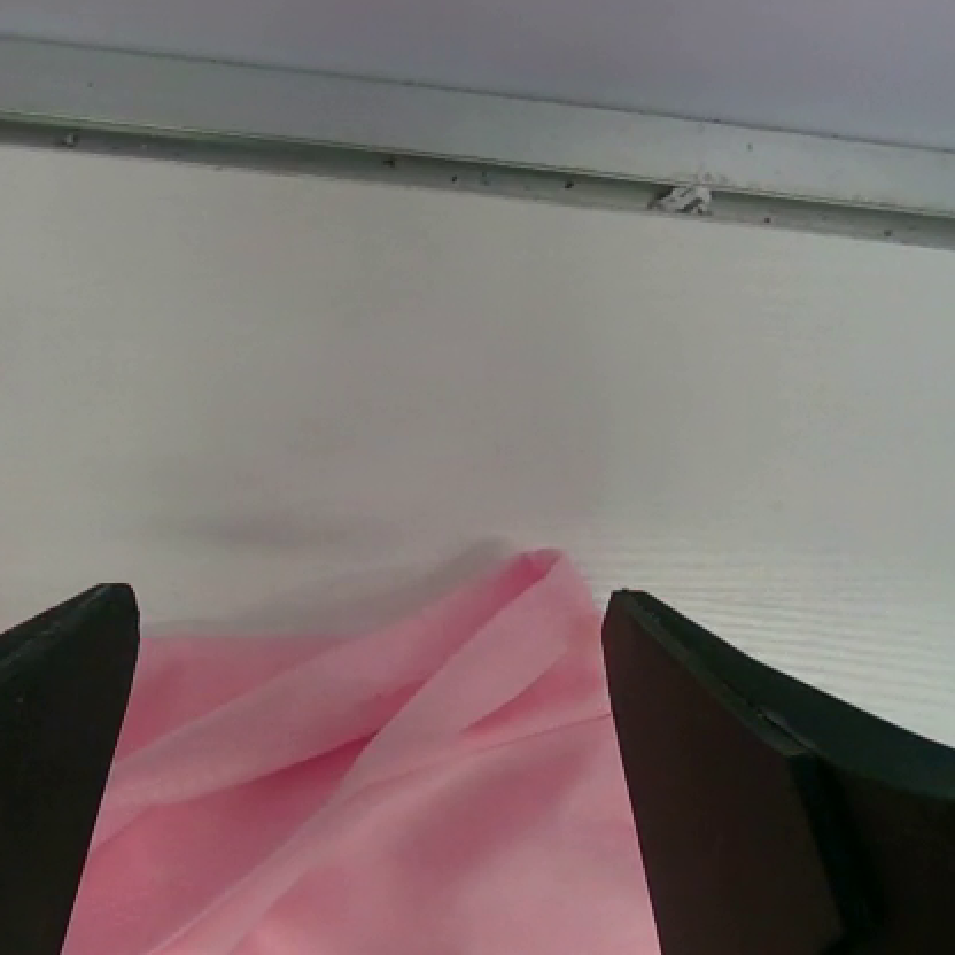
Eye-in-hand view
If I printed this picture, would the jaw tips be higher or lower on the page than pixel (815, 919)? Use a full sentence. In the picture, the jaw tips appear higher than pixel (815, 919).
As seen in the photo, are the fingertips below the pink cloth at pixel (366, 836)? No.
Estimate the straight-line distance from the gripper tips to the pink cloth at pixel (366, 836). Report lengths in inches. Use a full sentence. Measured at the fingertips, my distance to the pink cloth at pixel (366, 836) is 4.1 inches.
